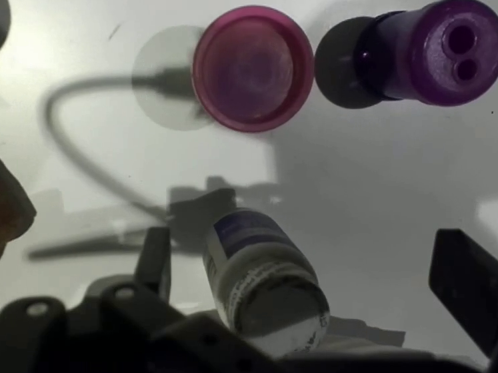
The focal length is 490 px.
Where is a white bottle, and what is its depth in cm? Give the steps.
Location: (259, 275)
Opposite edges: (216, 307), (308, 261)
Size in pixels = √((308 - 216)² + (307 - 261)²) = 103 px
True size ≈ 4.4 cm
Distance = focal length × true size / size in pixels = 490 × 4.4 / 103 = 20.9 cm
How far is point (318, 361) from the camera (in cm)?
9.5
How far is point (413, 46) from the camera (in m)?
0.21
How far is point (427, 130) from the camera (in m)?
0.28
